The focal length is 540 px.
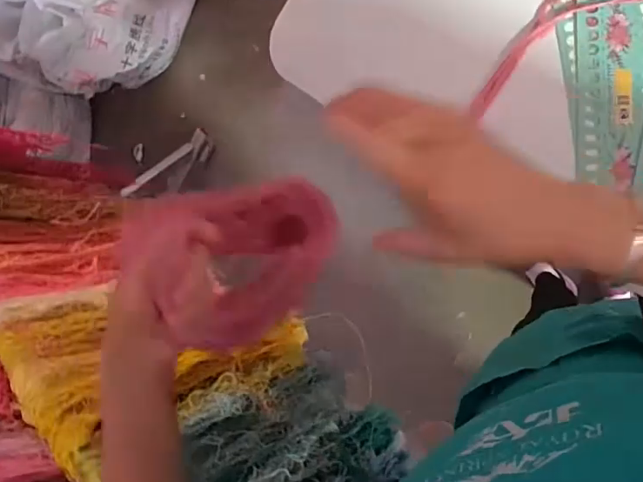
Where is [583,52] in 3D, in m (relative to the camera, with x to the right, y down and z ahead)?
(0.221, -0.162, 0.398)

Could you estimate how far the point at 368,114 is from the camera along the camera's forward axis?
13.02 inches

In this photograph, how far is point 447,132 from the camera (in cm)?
30.0

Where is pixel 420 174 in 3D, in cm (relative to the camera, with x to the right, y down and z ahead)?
(5.7, -3.8, 30.1)

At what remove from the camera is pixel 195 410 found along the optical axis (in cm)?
75.7

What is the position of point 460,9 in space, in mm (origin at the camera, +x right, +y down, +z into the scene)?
(118, -207, 436)

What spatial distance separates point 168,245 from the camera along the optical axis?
39.2cm

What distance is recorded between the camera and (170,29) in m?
1.736

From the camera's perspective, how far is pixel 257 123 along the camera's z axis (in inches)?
65.00

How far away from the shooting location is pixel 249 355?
97.8 cm

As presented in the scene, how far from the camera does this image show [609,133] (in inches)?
15.58

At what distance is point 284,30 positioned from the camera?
525mm
